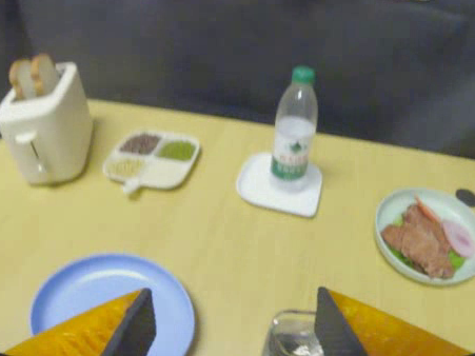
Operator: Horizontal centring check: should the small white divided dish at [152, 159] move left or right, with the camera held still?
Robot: Right.
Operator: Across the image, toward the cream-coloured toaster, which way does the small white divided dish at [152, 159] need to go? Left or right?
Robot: Left.
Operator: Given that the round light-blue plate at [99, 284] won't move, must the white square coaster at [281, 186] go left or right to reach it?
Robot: Left.
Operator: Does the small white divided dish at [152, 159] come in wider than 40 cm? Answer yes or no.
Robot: No.
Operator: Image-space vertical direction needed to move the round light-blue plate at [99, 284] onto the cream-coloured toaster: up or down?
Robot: Up.
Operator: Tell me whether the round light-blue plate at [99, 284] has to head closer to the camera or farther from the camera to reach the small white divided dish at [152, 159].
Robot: Farther.
